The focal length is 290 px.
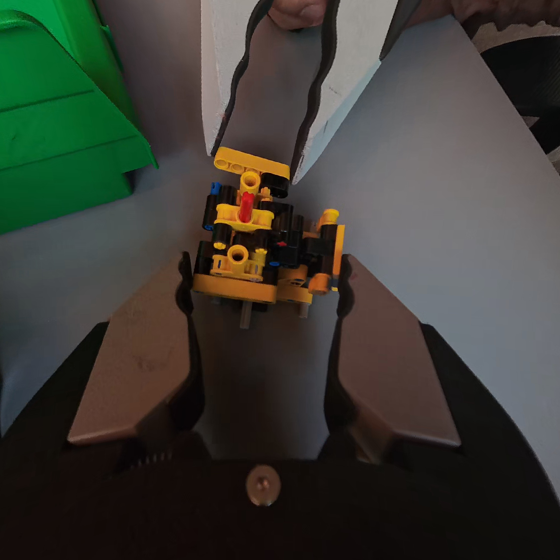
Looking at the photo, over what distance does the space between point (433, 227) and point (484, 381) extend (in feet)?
0.32

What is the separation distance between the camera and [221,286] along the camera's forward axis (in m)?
0.13

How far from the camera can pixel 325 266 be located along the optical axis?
5.34 inches

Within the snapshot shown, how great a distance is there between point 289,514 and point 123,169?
0.493 feet

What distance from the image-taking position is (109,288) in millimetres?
151

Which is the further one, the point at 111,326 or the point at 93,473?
the point at 111,326

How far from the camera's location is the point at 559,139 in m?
0.39

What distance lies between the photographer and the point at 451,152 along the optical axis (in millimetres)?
210

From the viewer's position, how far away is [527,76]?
12.25 inches

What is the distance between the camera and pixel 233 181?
179mm

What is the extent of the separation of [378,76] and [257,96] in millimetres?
91

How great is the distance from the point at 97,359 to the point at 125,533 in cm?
4.4

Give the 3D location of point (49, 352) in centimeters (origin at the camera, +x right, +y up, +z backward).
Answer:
(-11.5, -3.6, -13.9)

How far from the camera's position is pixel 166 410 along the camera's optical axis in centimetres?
6.4

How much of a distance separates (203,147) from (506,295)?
21.1 centimetres

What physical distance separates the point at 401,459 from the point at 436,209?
0.585 feet

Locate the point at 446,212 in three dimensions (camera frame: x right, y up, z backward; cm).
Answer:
(10.9, 4.5, -19.8)

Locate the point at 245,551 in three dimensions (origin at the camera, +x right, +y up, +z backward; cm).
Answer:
(-0.5, -4.0, -4.2)

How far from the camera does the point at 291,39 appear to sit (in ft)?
0.69
